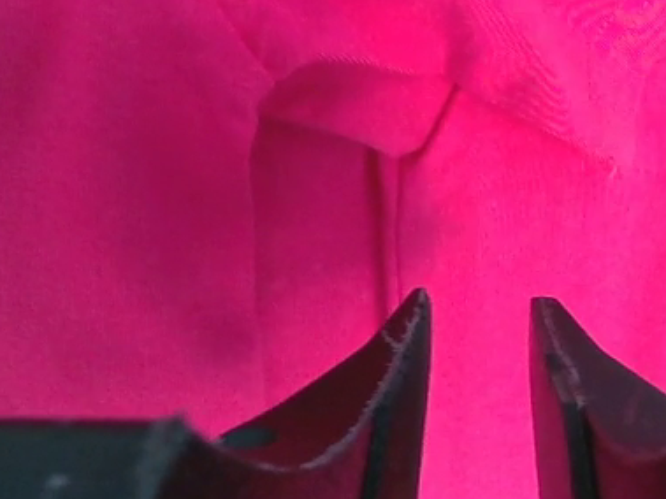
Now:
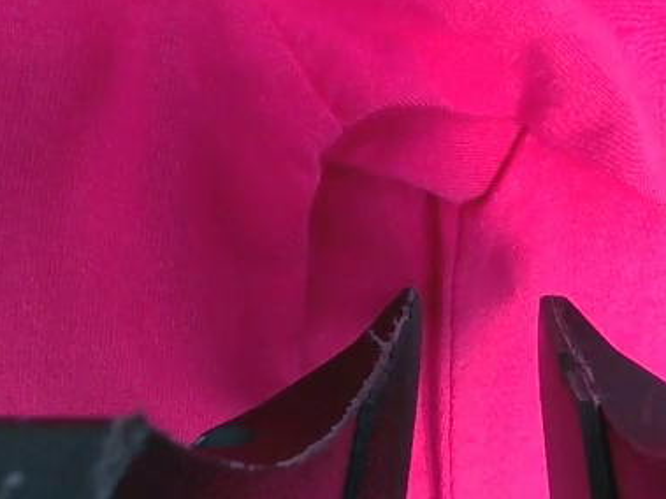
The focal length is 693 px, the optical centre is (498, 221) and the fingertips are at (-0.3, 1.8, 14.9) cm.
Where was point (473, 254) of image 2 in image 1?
[415, 204]
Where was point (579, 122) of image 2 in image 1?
[509, 80]
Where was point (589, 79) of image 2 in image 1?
[513, 39]
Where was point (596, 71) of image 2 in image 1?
[519, 31]
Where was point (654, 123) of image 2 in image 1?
[581, 80]
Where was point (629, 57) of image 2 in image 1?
[554, 18]
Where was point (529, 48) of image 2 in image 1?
[452, 10]
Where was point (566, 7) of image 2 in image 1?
out of view
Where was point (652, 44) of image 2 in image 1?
[576, 7]
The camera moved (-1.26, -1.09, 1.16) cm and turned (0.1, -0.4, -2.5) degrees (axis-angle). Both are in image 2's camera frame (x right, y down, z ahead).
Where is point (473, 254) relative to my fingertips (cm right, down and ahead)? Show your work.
Same point in image 1: (415, 204)
Lens distortion: small
With the camera's turn undone = (415, 204) rotated by (-0.1, 0.4, 2.5) degrees = (421, 202)
Parallax in x = 421 − 473 = -52 px
Pixels from centre = 421 − 498 = -77 px
Depth = (focal length × move right − pixels from centre × move ahead) / parallax = (693 × (-1.26) − (-77) × 1.16) / (-52) = (-873.18 − (-89.32)) / (-52) = -783.86 / (-52) = 15.1 cm
Right of the camera = (x − centre x) × depth / focal length = (473 − 498) × 15.1 / 693 = -0.5 cm
Down from the camera = (y − centre y) × depth / focal length = (254 − 221) × 15.1 / 693 = 0.7 cm
Offset = (right, down, depth) − fingertips = (-0.5, 0.7, 15.1) − (-0.3, 1.8, 14.9) = (-0.2, -1.1, 0.2) cm
Would the fingertips close on that exact spot? maybe
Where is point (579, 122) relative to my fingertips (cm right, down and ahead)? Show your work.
Same point in image 1: (509, 80)
Lens distortion: small
With the camera's turn undone = (509, 80) rotated by (-0.1, 0.4, 2.5) degrees = (520, 82)
Parallax in x = 520 − 579 = -59 px
Pixels from centre = 520 − 498 = 22 px
Depth = (focal length × move right − pixels from centre × move ahead) / parallax = (693 × (-1.26) − 22 × 1.16) / (-59) = (-873.18 − 25.52) / (-59) = -898.7 / (-59) = 15.2 cm
Right of the camera = (x − centre x) × depth / focal length = (579 − 498) × 15.2 / 693 = 1.8 cm
Down from the camera = (y − centre y) × depth / focal length = (122 − 221) × 15.2 / 693 = -2.2 cm
Offset = (right, down, depth) − fingertips = (1.8, -2.2, 15.2) − (-0.3, 1.8, 14.9) = (2.1, -4.0, 0.3) cm
Would the fingertips close on that exact spot? no
